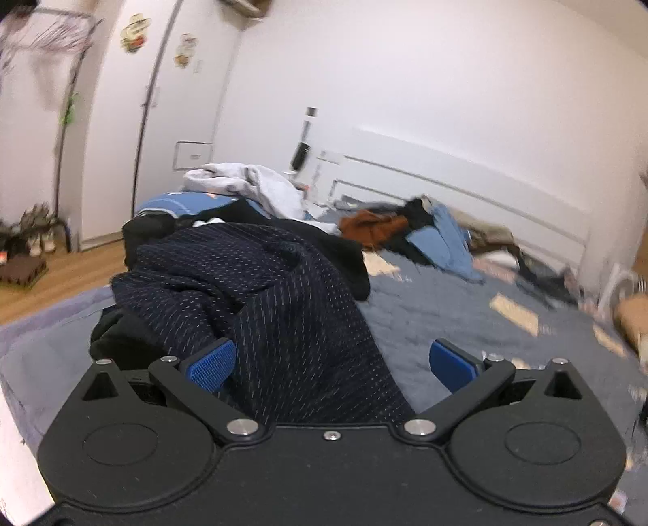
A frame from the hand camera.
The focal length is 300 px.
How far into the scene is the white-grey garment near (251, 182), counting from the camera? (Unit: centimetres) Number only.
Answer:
107.9
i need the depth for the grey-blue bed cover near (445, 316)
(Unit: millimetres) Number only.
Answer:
717
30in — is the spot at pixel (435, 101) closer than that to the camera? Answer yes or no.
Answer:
No.
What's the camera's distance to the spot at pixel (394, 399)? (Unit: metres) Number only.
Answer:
0.339
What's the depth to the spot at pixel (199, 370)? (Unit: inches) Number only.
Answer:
3.9
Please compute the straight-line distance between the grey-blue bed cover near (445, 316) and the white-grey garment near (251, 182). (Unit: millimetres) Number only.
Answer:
820
